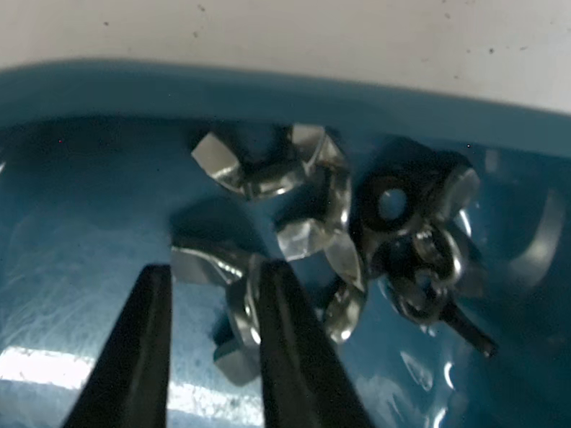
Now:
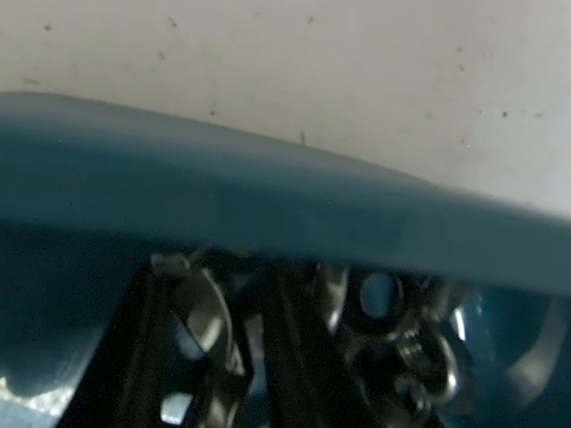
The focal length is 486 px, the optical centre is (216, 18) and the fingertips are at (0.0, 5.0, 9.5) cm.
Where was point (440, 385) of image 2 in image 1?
[449, 270]
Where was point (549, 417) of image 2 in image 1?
[556, 294]
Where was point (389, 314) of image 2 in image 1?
[401, 216]
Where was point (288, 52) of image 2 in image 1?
[296, 19]
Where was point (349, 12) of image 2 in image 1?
out of view
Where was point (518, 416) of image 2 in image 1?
[527, 297]
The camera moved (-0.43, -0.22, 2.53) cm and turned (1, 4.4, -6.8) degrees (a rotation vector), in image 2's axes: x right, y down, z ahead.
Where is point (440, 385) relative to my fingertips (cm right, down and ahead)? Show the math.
Match in image 1: (449, 270)
Lens distortion: small
With the camera's turn undone = (449, 270) rotated by (-1, -4.4, 6.8) degrees = (376, 296)
Shift in y = 296 - 385 = -89 px
Pixels from centre = 296 - 18 = 278 px
Depth = (focal length * move down - pixels from centre * move ahead) / shift = (486 * (-0.22) - 278 * 2.53) / (-89) = (-106.92 - 703.34) / (-89) = -810.26 / (-89) = 9.1 cm
Right of the camera: about 4.2 cm
Down from the camera: about 6.5 cm
Offset = (right, down, depth) - fingertips = (4.2, 6.5, 9.1) - (0.0, 5.0, 9.5) = (4.2, 1.5, -0.4) cm
Would closing now pinch that exact spot? maybe
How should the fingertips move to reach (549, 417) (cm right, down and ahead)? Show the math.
Match in image 1: (556, 294)
Lens distortion: small
With the camera's turn undone = (556, 294) rotated by (-1, -4.4, 6.8) degrees = (473, 327)
Shift in y = 327 - 417 = -90 px
Pixels from centre = 327 - 18 = 309 px
Depth = (focal length * move down - pixels from centre * move ahead) / shift = (486 * (-0.22) - 309 * 2.53) / (-90) = (-106.92 - 781.77) / (-90) = -888.69 / (-90) = 9.9 cm
Right of the camera: about 6.8 cm
Down from the camera: about 7.6 cm
Offset = (right, down, depth) - fingertips = (6.8, 7.6, 9.9) - (0.0, 5.0, 9.5) = (6.8, 2.6, 0.4) cm
Would closing now pinch that exact spot? no
